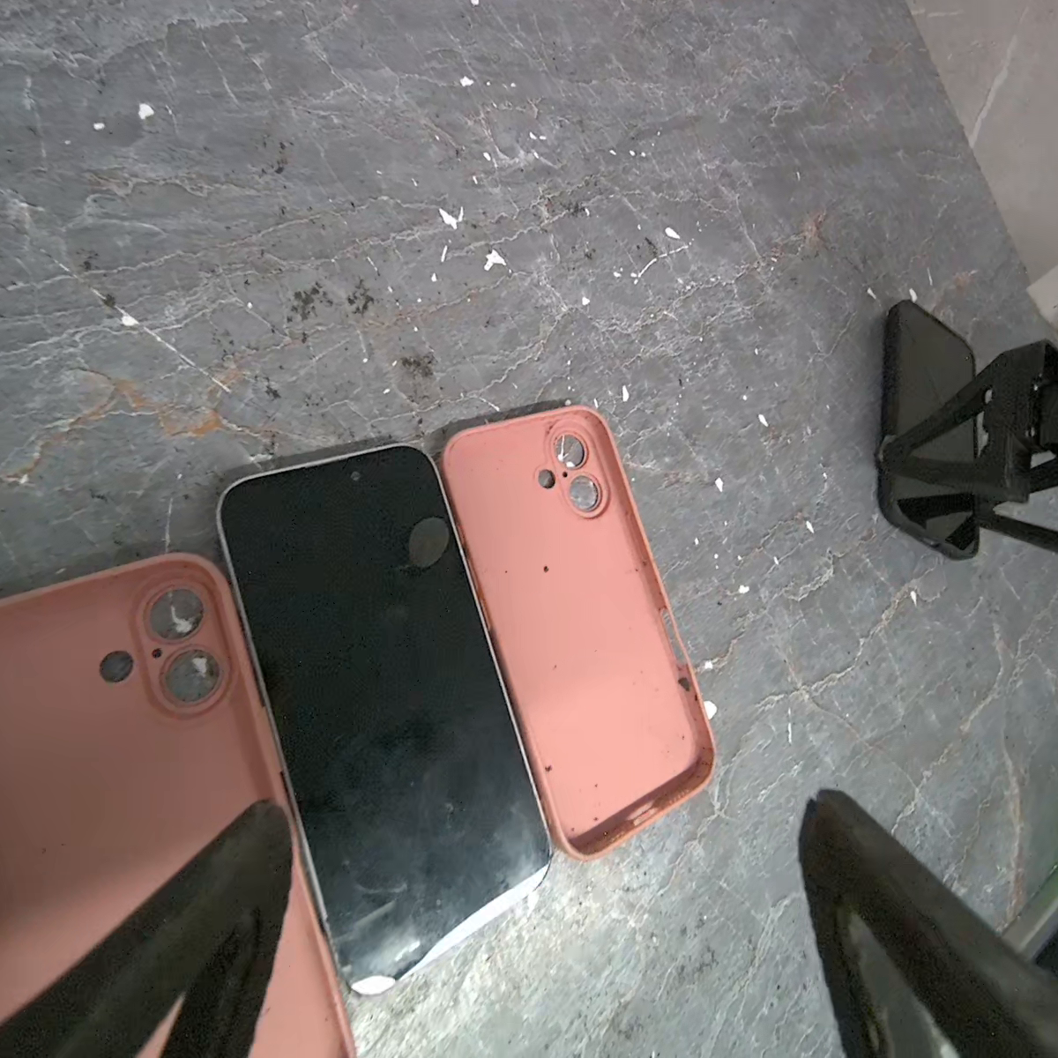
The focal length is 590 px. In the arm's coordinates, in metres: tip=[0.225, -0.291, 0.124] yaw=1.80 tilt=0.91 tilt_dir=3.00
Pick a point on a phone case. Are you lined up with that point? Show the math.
Phone case: pixel (617, 736)
Spot straight below the gripper: (396, 795)
Offset right in the image ≈ 0.084 m
Offset up in the image ≈ 0.016 m
Image right, in the arm's axes = (cos(yaw), sin(yaw)) = (cos(1.80), sin(1.80)) = (-0.227, 0.974)
Image up, in the arm's axes = (-sin(yaw), cos(yaw)) = (-0.974, -0.227)
Move = offset right * image right + offset up * image up = 0.084 * (-0.227, 0.974) + 0.016 * (-0.974, -0.227) = (-0.035, 0.078) m
Goal = tip + move = (0.225, -0.291) + (-0.035, 0.078) = (0.190, -0.213) m
Length of the move = sqrt((-0.035)^2 + 0.078^2) = 0.085 m
Lined up (within 0.02 m)? 0.085 >= 0.02, so no
